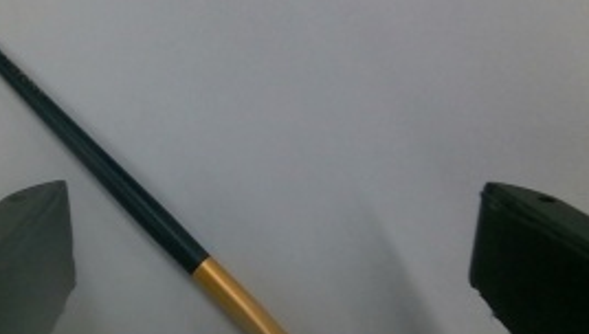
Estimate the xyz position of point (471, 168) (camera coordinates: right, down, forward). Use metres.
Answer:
(0.050, 0.000, 0.146)

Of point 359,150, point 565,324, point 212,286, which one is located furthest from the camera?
point 359,150

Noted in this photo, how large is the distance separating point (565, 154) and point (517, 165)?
0.049 ft

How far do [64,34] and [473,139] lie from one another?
0.436 feet

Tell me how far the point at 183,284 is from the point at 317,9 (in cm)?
9.8

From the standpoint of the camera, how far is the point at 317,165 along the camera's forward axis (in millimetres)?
142

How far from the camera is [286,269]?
5.16 inches

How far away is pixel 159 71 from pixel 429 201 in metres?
0.090

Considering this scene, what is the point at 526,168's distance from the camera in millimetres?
148

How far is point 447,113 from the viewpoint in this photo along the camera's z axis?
0.152 m

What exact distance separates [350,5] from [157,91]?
70mm

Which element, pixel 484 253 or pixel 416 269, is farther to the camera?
pixel 416 269

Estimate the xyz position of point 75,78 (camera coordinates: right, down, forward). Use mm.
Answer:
(-70, -28, 144)

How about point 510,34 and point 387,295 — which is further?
point 510,34

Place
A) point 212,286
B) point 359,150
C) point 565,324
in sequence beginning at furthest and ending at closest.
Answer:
point 359,150, point 212,286, point 565,324

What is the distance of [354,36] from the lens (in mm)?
158

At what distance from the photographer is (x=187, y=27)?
0.154 meters

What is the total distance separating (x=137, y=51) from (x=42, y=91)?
3.2 centimetres

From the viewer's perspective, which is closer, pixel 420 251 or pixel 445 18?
pixel 420 251

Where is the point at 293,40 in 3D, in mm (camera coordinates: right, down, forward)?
(-1, -41, 156)

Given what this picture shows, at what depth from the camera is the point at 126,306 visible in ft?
0.404

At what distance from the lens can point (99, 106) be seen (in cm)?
14.2

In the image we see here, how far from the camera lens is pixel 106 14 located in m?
0.153
